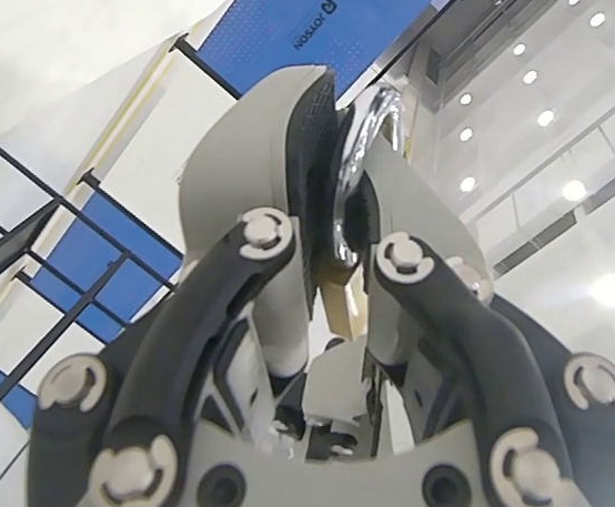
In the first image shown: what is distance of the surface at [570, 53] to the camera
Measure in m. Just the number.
10.14
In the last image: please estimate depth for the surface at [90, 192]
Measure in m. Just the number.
4.74
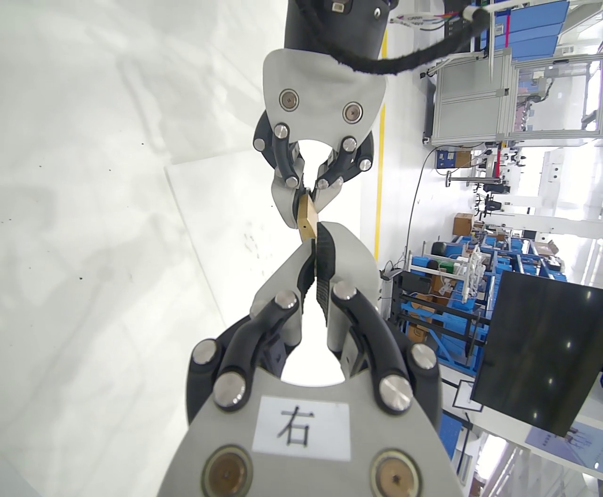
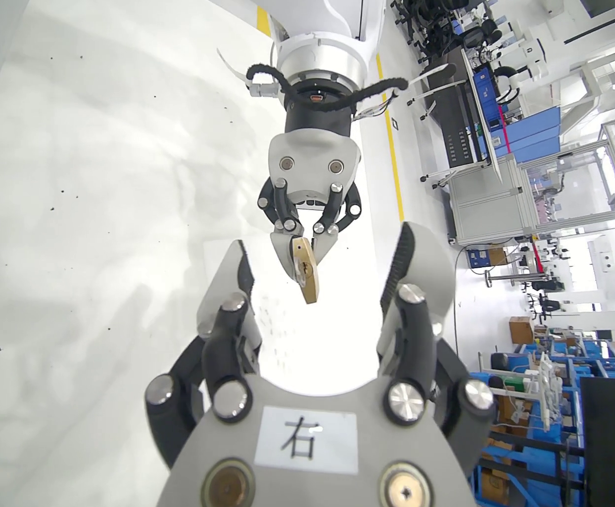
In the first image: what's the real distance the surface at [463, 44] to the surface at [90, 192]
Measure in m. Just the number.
9.92
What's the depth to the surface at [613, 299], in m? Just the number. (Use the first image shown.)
8.60
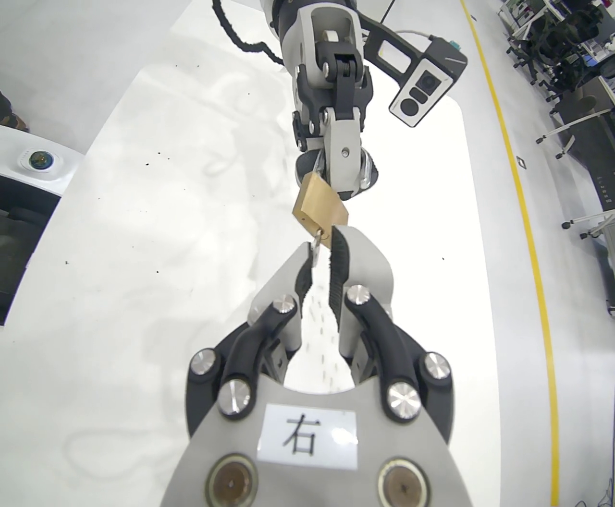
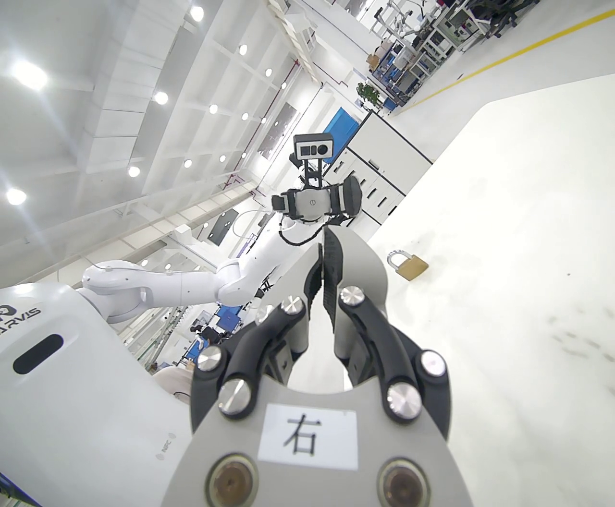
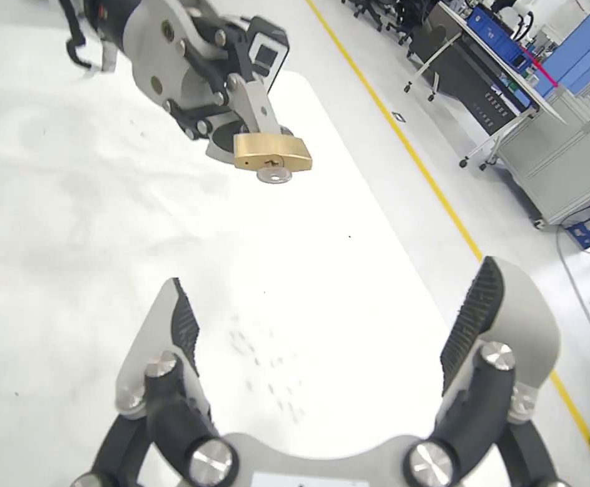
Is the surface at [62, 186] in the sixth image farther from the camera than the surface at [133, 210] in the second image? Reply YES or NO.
YES.
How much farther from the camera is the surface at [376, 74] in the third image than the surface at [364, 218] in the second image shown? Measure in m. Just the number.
0.34
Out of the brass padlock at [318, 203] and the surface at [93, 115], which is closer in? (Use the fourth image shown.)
brass padlock at [318, 203]
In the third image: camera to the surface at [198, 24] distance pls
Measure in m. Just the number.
0.33
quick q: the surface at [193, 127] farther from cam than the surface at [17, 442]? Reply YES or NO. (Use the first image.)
YES.
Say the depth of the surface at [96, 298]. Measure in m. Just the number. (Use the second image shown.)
0.21
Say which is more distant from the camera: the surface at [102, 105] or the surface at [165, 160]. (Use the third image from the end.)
surface at [102, 105]
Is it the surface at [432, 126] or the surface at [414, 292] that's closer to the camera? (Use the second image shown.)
surface at [414, 292]
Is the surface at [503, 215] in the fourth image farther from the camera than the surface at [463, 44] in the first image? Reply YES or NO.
NO.
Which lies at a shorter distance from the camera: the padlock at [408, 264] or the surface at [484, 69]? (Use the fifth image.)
padlock at [408, 264]
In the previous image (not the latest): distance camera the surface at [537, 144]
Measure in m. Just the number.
0.31
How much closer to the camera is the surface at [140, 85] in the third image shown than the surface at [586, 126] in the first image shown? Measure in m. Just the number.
9.27
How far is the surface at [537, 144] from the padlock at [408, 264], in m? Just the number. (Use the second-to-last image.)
0.25
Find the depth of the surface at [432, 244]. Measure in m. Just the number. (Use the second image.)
3.86
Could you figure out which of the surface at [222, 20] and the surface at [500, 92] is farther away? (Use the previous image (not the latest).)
surface at [222, 20]
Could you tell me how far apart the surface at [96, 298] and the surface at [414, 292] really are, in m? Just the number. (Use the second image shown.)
2.47
